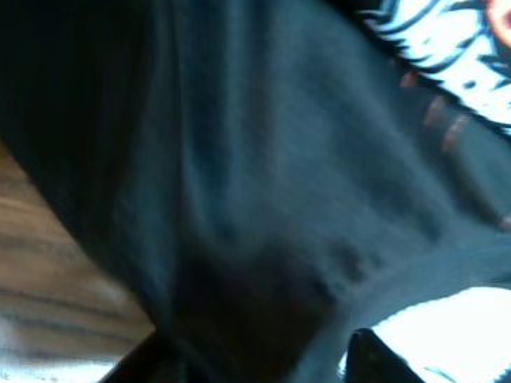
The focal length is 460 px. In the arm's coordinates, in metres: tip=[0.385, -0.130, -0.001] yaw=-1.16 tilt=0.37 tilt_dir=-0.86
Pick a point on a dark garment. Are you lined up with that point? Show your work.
Dark garment: at (266, 166)
Where the gripper would land: (254, 324)
Gap right in the picture ≈ 0.003 m
Gap up in the picture ≈ 0.036 m
Picture right, in the arm's axes = (cos(yaw), sin(yaw)) = (cos(-1.16), sin(-1.16)) = (0.399, -0.917)
Picture up, in the arm's axes = (-sin(yaw), cos(yaw)) = (0.917, 0.399)
Move = gap right × picture right + gap up × picture up = 0.003 × (0.399, -0.917) + 0.036 × (0.917, 0.399) = (0.034, 0.012) m
Target = tip + move = (0.385, -0.130) + (0.034, 0.012) = (0.419, -0.118) m
Distance to move = √(0.034² + 0.012²) = 0.036 m
Lined up (within 0.02 m)? 0.036 ≥ 0.02, so no
